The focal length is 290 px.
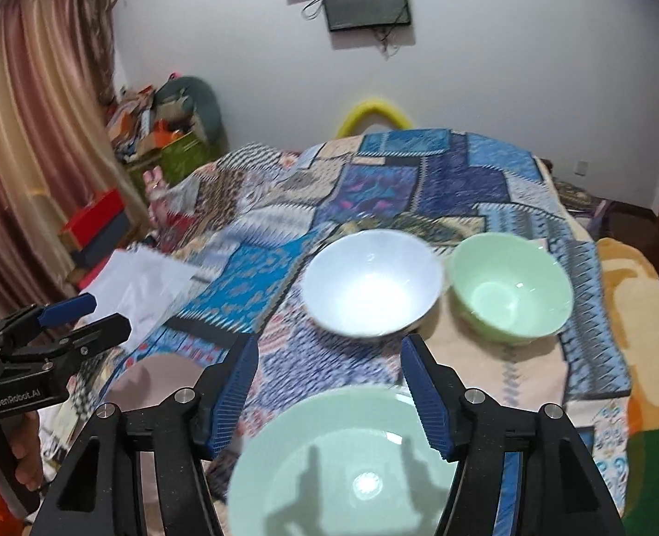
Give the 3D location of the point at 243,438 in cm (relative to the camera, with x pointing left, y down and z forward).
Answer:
(7.7, 15.2, 21.5)

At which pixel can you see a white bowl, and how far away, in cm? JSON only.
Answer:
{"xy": [373, 282], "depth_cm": 31.8}

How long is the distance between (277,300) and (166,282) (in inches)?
15.77

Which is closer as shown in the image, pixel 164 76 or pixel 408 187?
pixel 408 187

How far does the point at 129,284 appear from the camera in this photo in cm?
61.1

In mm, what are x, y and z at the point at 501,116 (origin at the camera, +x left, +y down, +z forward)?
(-851, -751, 1079)

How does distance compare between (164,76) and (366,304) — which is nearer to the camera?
(366,304)

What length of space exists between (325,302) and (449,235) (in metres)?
0.243

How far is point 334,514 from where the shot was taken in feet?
0.488

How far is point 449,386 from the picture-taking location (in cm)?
8.1

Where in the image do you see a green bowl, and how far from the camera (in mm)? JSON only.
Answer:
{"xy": [512, 282], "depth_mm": 276}

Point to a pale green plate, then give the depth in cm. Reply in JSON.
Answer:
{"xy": [340, 477], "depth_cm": 17.0}

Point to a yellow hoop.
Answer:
(373, 111)

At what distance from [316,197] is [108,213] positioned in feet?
2.565

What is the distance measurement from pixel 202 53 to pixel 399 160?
1393 mm

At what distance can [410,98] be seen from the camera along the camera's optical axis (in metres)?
1.168

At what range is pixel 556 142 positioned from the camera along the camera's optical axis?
1.050m

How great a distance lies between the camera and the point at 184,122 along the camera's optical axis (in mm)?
1305

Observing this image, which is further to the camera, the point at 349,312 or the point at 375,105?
the point at 375,105

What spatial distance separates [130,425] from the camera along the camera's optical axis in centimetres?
6.1

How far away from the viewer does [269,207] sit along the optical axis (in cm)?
59.2
